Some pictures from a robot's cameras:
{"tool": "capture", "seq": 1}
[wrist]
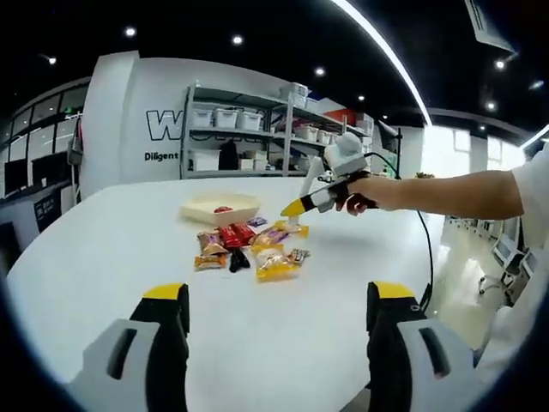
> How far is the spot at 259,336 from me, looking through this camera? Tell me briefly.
It's 130 millimetres away.
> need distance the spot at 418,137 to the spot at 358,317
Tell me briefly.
I'd say 5459 millimetres.
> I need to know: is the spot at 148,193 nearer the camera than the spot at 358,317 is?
no
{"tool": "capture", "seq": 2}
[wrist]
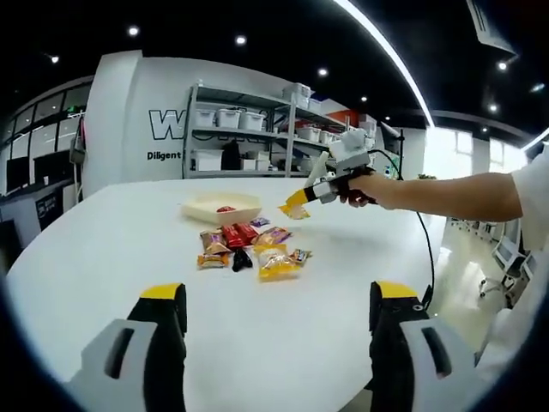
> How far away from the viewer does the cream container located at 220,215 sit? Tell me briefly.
It's about 351 millimetres away.
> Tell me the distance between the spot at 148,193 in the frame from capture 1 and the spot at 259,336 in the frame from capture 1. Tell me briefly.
About 733 millimetres.
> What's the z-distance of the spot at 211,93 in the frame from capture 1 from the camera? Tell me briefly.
The spot at 211,93 in the frame from capture 1 sits about 1997 millimetres away.
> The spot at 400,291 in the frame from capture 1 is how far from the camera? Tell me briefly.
Its depth is about 83 millimetres.
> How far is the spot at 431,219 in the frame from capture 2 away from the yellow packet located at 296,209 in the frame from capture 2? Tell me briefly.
I get 654 millimetres.
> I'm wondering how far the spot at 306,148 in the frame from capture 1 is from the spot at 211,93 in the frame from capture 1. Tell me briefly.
I'd say 2013 millimetres.
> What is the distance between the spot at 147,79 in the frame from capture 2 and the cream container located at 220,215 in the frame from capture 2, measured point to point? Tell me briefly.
Somewhere around 2897 millimetres.
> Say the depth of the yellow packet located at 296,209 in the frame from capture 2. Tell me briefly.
Somewhere near 359 millimetres.
